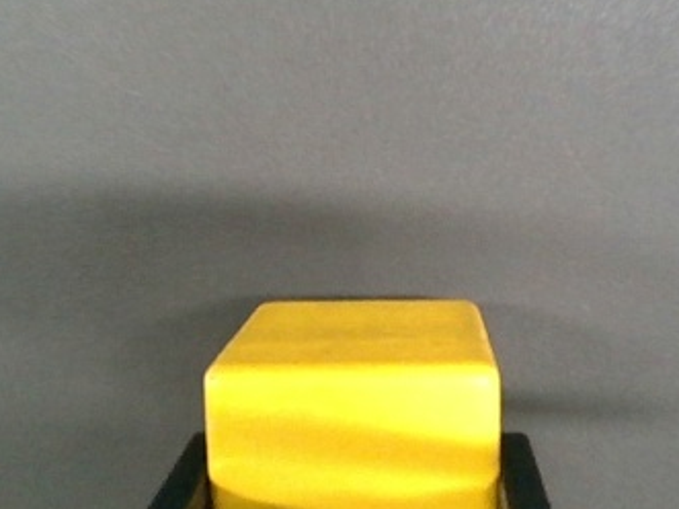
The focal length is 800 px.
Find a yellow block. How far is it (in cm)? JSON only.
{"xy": [351, 407], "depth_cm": 13.7}
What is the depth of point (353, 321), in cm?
17.5
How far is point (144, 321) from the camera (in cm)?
19.9
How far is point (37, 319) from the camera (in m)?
0.199
